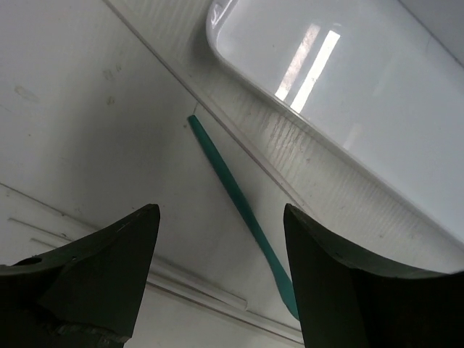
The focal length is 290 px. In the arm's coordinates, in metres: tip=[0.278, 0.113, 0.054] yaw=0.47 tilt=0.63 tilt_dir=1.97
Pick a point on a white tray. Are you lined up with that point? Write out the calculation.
White tray: pixel (357, 69)
Where the gripper would land if it went straight down: (219, 186)
Gap right in the picture ~ 0.084 m
Gap up in the picture ~ 0.074 m
Picture right, in the arm's axes = (cos(yaw), sin(yaw)) = (cos(0.47), sin(0.47)) = (0.892, 0.453)
Picture up, in the arm's axes = (-sin(yaw), cos(yaw)) = (-0.453, 0.892)
Move = gap right * picture right + gap up * picture up = 0.084 * (0.892, 0.453) + 0.074 * (-0.453, 0.892) = (0.041, 0.104) m
New position = tip + move = (0.278, 0.113) + (0.041, 0.104) = (0.319, 0.217) m
Length of the move = sqrt(0.041**2 + 0.104**2) = 0.112 m
Lined up (within 0.02 m)? 0.112 >= 0.02, so no
